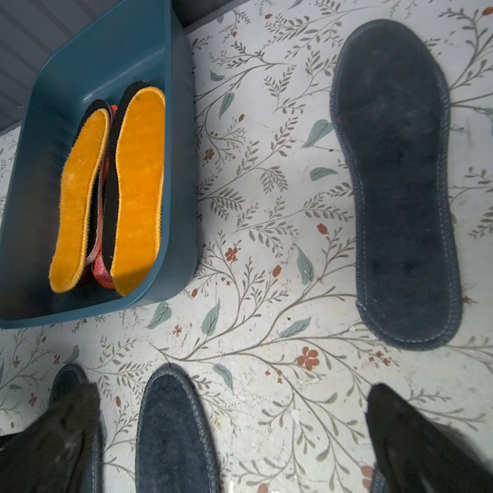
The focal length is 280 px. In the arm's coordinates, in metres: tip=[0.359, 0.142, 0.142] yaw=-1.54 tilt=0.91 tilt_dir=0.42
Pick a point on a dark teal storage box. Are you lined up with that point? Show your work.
Dark teal storage box: at (133, 47)
Going straight down, the gripper lands at: (313, 375)
Gap right in the picture ≈ -0.193 m
Gap up in the picture ≈ 0.372 m
Picture right, in the arm's axes = (cos(yaw), sin(yaw)) = (cos(-1.54), sin(-1.54)) = (0.031, -1.000)
Picture up, in the arm's axes = (-sin(yaw), cos(yaw)) = (1.000, 0.031)
Move = gap right · picture right + gap up · picture up = -0.193 · (0.031, -1.000) + 0.372 · (1.000, 0.031) = (0.366, 0.205) m
New position = tip + move = (0.359, 0.142) + (0.366, 0.205) = (0.725, 0.347) m
Length of the move = √(0.366² + 0.205²) = 0.420 m
Lined up (within 0.02 m)? 0.420 ≥ 0.02, so no
